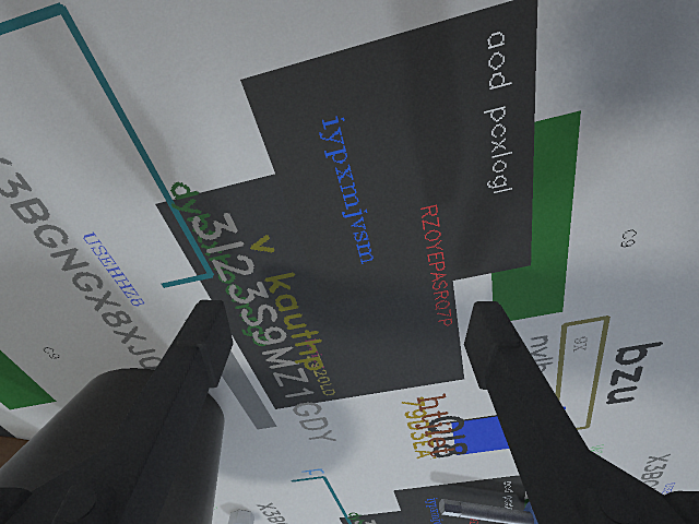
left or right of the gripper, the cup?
The cup? left.

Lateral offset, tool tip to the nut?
From here, 6.2 centimetres to the left.

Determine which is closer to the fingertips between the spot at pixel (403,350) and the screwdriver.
The spot at pixel (403,350) is closer.

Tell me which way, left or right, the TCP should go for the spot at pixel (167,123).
Going by the photo, left.

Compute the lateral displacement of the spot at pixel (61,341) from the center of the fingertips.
It comes to 11.0 centimetres to the left.

